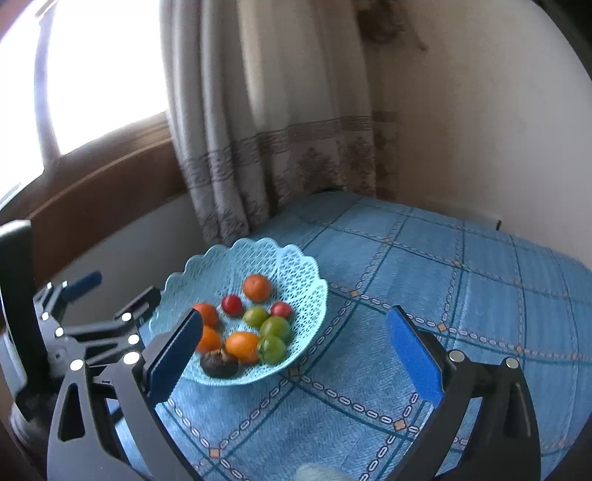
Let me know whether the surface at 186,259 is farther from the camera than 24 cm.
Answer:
yes
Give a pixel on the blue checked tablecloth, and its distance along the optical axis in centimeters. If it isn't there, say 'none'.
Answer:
461,296, 24.8 cm
